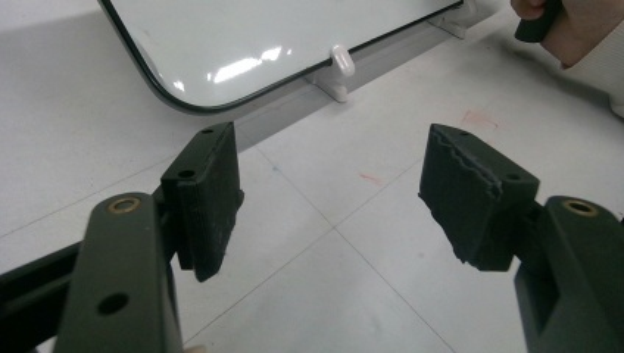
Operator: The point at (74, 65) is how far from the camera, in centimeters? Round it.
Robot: Approximately 23 centimeters
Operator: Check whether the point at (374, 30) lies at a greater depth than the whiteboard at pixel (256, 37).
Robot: Yes
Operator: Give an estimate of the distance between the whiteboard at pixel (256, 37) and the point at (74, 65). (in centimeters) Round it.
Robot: Approximately 14 centimeters
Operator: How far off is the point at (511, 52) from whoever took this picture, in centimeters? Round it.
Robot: Approximately 32 centimeters
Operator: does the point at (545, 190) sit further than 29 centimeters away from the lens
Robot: No
